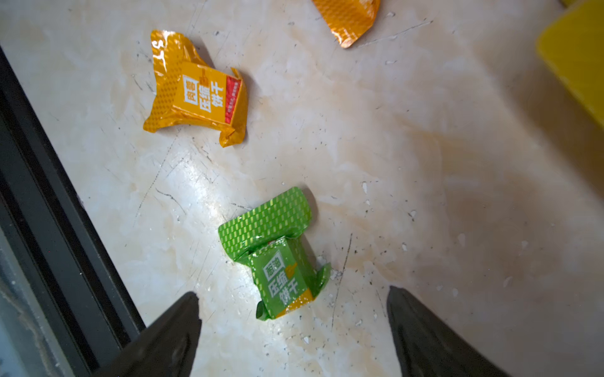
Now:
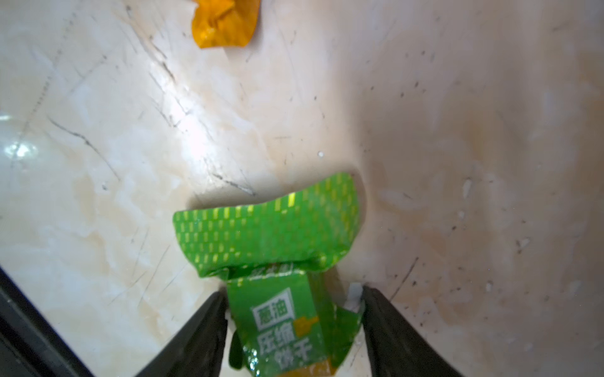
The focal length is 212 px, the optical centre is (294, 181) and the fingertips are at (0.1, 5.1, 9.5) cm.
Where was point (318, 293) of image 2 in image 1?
[295, 250]
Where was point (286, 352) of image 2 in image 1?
[284, 291]
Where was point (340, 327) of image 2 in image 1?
[316, 279]
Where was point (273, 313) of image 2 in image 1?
[274, 267]
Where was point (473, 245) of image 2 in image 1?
[382, 220]
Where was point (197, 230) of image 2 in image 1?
[231, 232]
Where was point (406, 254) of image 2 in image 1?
[344, 232]
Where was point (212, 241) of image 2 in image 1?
[238, 235]
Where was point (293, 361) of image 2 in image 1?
[289, 296]
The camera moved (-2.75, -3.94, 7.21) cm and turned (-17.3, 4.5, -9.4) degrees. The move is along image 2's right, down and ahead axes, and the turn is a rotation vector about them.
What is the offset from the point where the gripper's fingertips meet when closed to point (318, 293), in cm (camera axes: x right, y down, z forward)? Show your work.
Same point in image 1: (295, 250)
Lens distortion: small
With the camera's turn undone = (295, 250) rotated by (17.3, -4.5, 9.4) degrees = (273, 182)
Disparity in y = 182 - 293 = -111 px
Pixels from centre = 182 - 181 = 1 px
Depth = (focal length × move down - pixels from centre × move ahead) / disparity = (212 × (-3.94) - 1 × 7.21) / (-111) = (-835.28 - 7.21) / (-111) = -842.49 / (-111) = 7.6 cm
Right of the camera ≈ 0.8 cm
Down from the camera ≈ 3.7 cm
Offset = (right, down, depth) - fingertips = (0.8, 3.7, 7.6) - (0.1, 5.1, 9.5) = (0.7, -1.4, -1.9) cm
Between the fingers? no
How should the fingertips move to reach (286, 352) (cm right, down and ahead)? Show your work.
Same point in image 1: (284, 291)
Lens distortion: small
With the camera's turn undone = (284, 291) rotated by (17.3, -4.5, 9.4) degrees = (258, 216)
Disparity in y = 216 - 352 = -136 px
Pixels from centre = 216 - 181 = 35 px
Depth = (focal length × move down - pixels from centre × move ahead) / disparity = (212 × (-3.94) - 35 × 7.21) / (-136) = (-835.28 - 252.35) / (-136) = -1087.63 / (-136) = 8.0 cm
Right of the camera ≈ -0.3 cm
Down from the camera ≈ 6.0 cm
Offset = (right, down, depth) - fingertips = (-0.3, 6.0, 8.0) - (0.1, 5.1, 9.5) = (-0.4, 0.9, -1.5) cm
Between the fingers? yes
